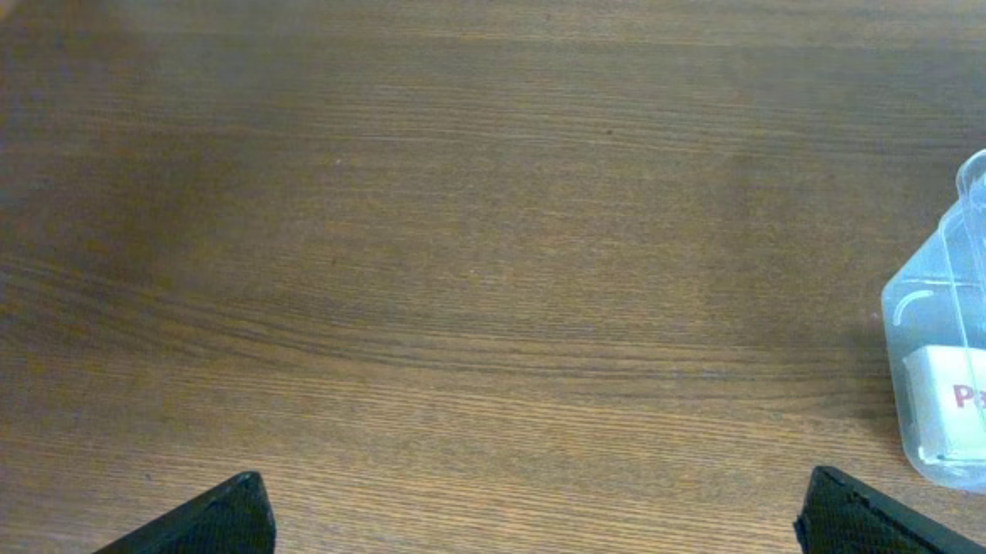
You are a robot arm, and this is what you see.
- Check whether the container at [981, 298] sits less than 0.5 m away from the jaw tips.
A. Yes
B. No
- A
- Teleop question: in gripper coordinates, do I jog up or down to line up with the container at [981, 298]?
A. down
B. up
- A
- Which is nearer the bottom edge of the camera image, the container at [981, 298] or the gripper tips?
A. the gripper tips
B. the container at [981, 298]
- A
